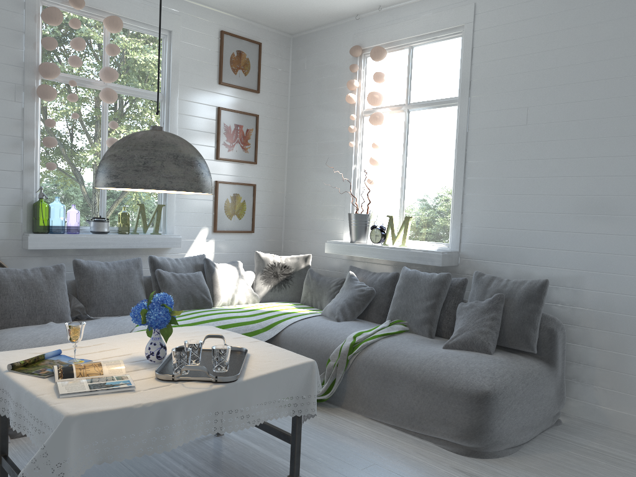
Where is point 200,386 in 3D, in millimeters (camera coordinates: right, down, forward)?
(-533, 626, 2495)

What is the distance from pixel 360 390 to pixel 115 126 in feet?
10.8

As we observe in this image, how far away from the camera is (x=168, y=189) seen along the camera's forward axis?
2.58 meters

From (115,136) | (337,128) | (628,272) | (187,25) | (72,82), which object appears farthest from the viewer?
(337,128)

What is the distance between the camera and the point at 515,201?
187 inches

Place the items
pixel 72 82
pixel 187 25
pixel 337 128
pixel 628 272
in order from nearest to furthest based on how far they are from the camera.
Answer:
pixel 628 272 → pixel 72 82 → pixel 187 25 → pixel 337 128

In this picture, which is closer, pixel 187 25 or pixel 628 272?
pixel 628 272

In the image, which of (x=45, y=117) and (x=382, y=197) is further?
(x=382, y=197)

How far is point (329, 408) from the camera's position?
4.29 metres

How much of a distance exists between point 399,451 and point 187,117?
403 centimetres

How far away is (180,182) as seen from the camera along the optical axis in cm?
261

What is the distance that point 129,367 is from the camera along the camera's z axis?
2.72 meters

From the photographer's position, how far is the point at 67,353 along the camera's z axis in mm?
2943

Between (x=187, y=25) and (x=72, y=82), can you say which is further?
(x=187, y=25)

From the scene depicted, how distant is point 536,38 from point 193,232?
12.6 ft

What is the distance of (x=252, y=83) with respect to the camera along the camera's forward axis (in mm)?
6391

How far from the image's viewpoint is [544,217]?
4.57 metres

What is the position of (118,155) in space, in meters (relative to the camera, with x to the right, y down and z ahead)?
(-0.94, -0.44, 2.59)

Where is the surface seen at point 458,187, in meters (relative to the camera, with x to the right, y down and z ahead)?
(1.31, -0.57, 5.14)

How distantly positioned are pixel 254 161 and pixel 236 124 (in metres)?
0.48

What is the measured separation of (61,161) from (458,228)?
372cm

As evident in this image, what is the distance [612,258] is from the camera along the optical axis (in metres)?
4.21

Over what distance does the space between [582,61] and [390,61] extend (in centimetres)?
202
